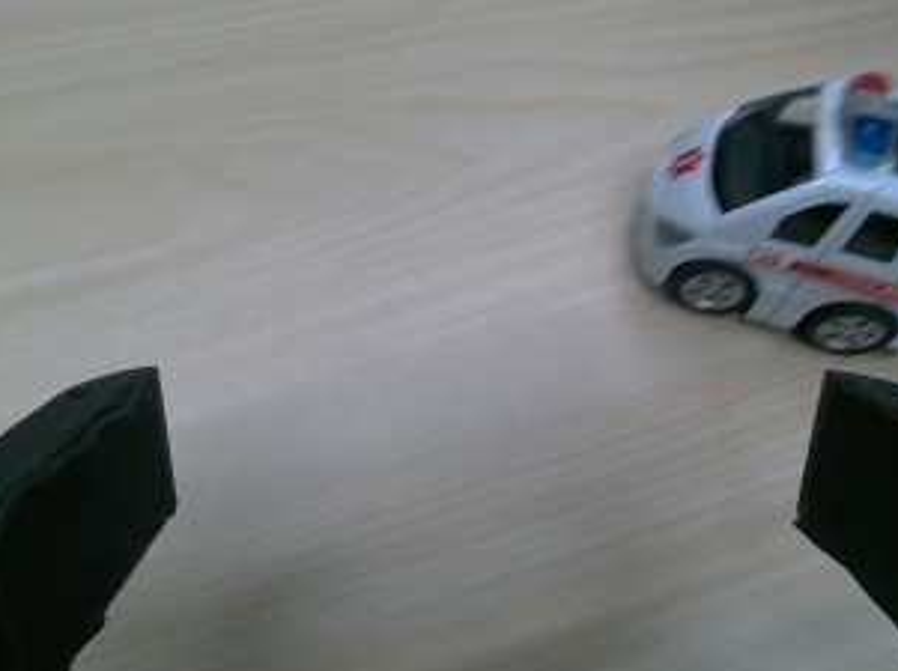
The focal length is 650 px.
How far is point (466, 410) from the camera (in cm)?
13.2
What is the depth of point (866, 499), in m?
0.077
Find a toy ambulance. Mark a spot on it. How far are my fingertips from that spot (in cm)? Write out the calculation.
Where the fingertips would meet: at (485, 395), depth ≈ 11.2 cm
Toy ambulance: at (836, 201), depth ≈ 11.4 cm
Ahead = object depth - fingertip depth = 11.4 - 11.2 = 0.2 cm
Right of the fingertips ≈ 6.3 cm
Down from the fingertips ≈ -3.4 cm
Total distance = sqrt(ahead^2 + right^2 + down^2) = sqrt(0.2^2 + 6.3^2 + (-3.4)^2) = 7.2 cm
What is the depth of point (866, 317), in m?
0.129
